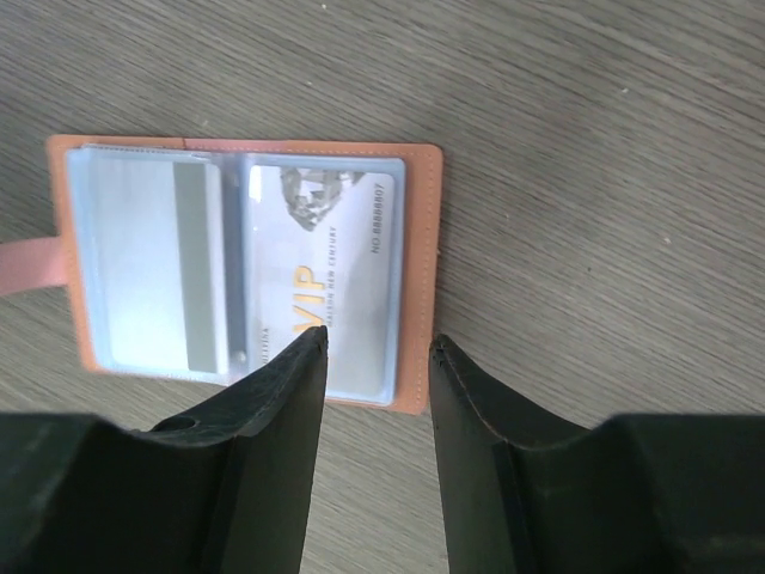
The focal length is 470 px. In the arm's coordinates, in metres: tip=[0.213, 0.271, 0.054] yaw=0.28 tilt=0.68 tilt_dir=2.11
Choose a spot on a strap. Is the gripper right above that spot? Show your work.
Strap: at (24, 266)
Going straight down, the gripper lands at: (392, 318)
Offset right in the picture ≈ -0.172 m
Offset up in the picture ≈ 0.011 m
Picture right, in the arm's axes = (cos(yaw), sin(yaw)) = (cos(0.28), sin(0.28)) = (0.961, 0.276)
Picture up, in the arm's axes = (-sin(yaw), cos(yaw)) = (-0.276, 0.961)
Move = offset right × picture right + offset up × picture up = -0.172 × (0.961, 0.276) + 0.011 × (-0.276, 0.961) = (-0.168, -0.037) m
Target = tip + move = (0.213, 0.271) + (-0.168, -0.037) = (0.045, 0.234) m
Distance to move = √((-0.168)² + (-0.037)²) = 0.172 m
Lined up (within 0.02 m)? 0.172 ≥ 0.02, so no
